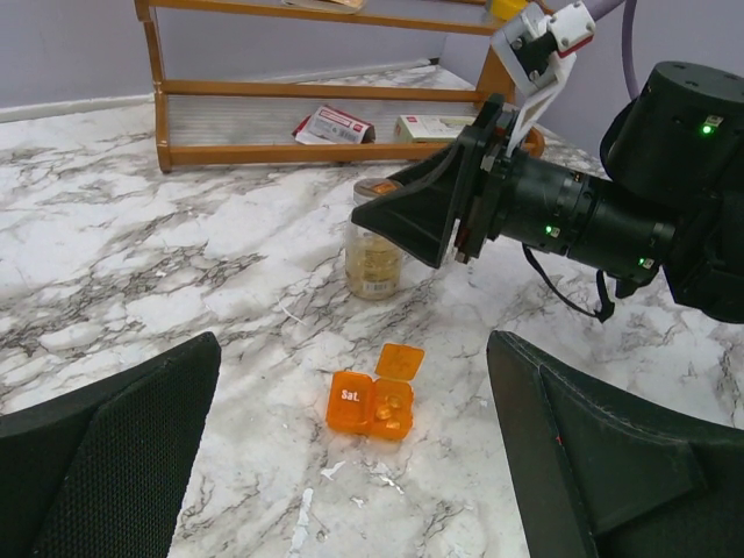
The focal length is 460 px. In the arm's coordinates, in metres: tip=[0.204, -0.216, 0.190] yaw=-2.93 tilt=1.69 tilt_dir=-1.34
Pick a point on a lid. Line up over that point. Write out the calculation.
Lid: pixel (399, 363)
Where the gripper would land: (313, 530)
Error right in the picture ≈ 0.046 m
Error up in the picture ≈ 0.095 m
Picture right, in the arm's axes = (cos(yaw), sin(yaw)) = (cos(-2.93), sin(-2.93)) = (-0.978, -0.210)
Picture up, in the arm's axes = (-sin(yaw), cos(yaw)) = (0.210, -0.978)
Move = error right * picture right + error up * picture up = 0.046 * (-0.978, -0.210) + 0.095 * (0.210, -0.978) = (-0.025, -0.103) m
Target = tip + move = (0.204, -0.216) + (-0.025, -0.103) = (0.179, -0.319) m
Length of the move = sqrt((-0.025)^2 + (-0.103)^2) = 0.106 m
Lined up to begin with (within 0.02 m)? 0.106 >= 0.02, so no
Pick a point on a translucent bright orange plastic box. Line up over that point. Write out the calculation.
Translucent bright orange plastic box: pixel (365, 406)
Where the gripper would land: (313, 530)
Error right in the picture ≈ 0.027 m
Error up in the picture ≈ 0.072 m
Picture right, in the arm's axes = (cos(yaw), sin(yaw)) = (cos(-2.93), sin(-2.93)) = (-0.978, -0.210)
Picture up, in the arm's axes = (-sin(yaw), cos(yaw)) = (0.210, -0.978)
Move = error right * picture right + error up * picture up = 0.027 * (-0.978, -0.210) + 0.072 * (0.210, -0.978) = (-0.011, -0.076) m
Target = tip + move = (0.204, -0.216) + (-0.011, -0.076) = (0.193, -0.292) m
Length of the move = sqrt((-0.011)^2 + (-0.076)^2) = 0.077 m
Lined up to begin with (within 0.02 m)? 0.077 >= 0.02, so no
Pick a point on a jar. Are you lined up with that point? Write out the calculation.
Jar: pixel (373, 256)
Where the gripper would land: (313, 530)
Error right in the picture ≈ 0.028 m
Error up in the picture ≈ 0.198 m
Picture right, in the arm's axes = (cos(yaw), sin(yaw)) = (cos(-2.93), sin(-2.93)) = (-0.978, -0.210)
Picture up, in the arm's axes = (-sin(yaw), cos(yaw)) = (0.210, -0.978)
Move = error right * picture right + error up * picture up = 0.028 * (-0.978, -0.210) + 0.198 * (0.210, -0.978) = (0.014, -0.200) m
Target = tip + move = (0.204, -0.216) + (0.014, -0.200) = (0.218, -0.416) m
Length of the move = sqrt(0.014^2 + (-0.200)^2) = 0.200 m
Lined up (within 0.02 m)? 0.200 >= 0.02, so no
